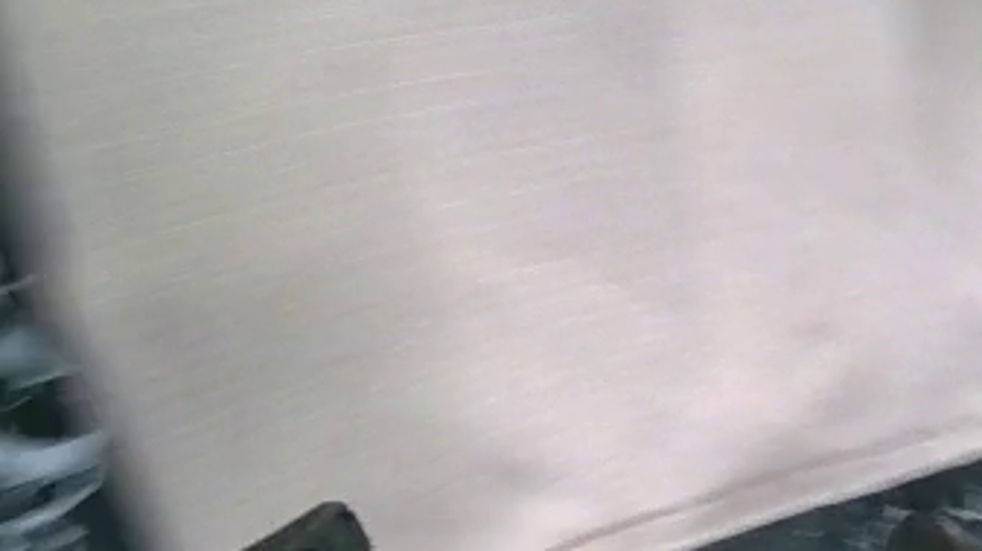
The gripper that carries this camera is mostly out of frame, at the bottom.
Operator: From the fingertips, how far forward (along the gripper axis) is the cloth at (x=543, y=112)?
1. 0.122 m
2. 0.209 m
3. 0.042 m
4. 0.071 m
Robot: 1
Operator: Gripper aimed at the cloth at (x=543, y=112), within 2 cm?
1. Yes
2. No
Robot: 2
